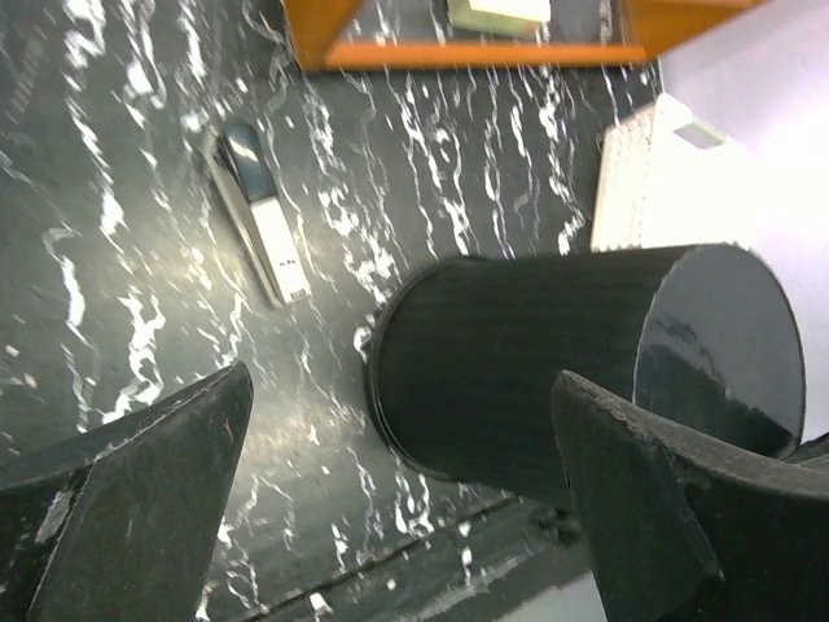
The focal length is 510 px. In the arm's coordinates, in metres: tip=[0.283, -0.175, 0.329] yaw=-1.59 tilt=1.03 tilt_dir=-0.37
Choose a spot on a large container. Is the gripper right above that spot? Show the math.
Large container: pixel (687, 329)
Spot straight below the gripper: (220, 356)
Offset right in the picture: about 0.206 m
Offset up in the picture: about 0.019 m
Picture right, in the arm's axes = (cos(yaw), sin(yaw)) = (cos(-1.59), sin(-1.59)) = (-0.019, -1.000)
Picture up, in the arm's axes = (-sin(yaw), cos(yaw)) = (1.000, -0.019)
Move = offset right * picture right + offset up * picture up = 0.206 * (-0.019, -1.000) + 0.019 * (1.000, -0.019) = (0.015, -0.206) m
Goal = tip + move = (0.283, -0.175) + (0.015, -0.206) = (0.298, -0.381) m
Distance to move = sqrt(0.015^2 + (-0.206)^2) = 0.207 m
Lined up (within 0.02 m)? 0.207 >= 0.02, so no
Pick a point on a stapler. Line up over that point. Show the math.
Stapler: pixel (235, 154)
Spot straight below the gripper: (220, 356)
Offset right in the picture: about -0.004 m
Offset up in the picture: about 0.149 m
Picture right, in the arm's axes = (cos(yaw), sin(yaw)) = (cos(-1.59), sin(-1.59)) = (-0.019, -1.000)
Picture up, in the arm's axes = (-sin(yaw), cos(yaw)) = (1.000, -0.019)
Move = offset right * picture right + offset up * picture up = -0.004 * (-0.019, -1.000) + 0.149 * (1.000, -0.019) = (0.149, 0.001) m
Goal = tip + move = (0.283, -0.175) + (0.149, 0.001) = (0.432, -0.174) m
Distance to move = sqrt(0.149^2 + 0.001^2) = 0.149 m
Lined up before the move (within 0.02 m)? 0.149 >= 0.02, so no
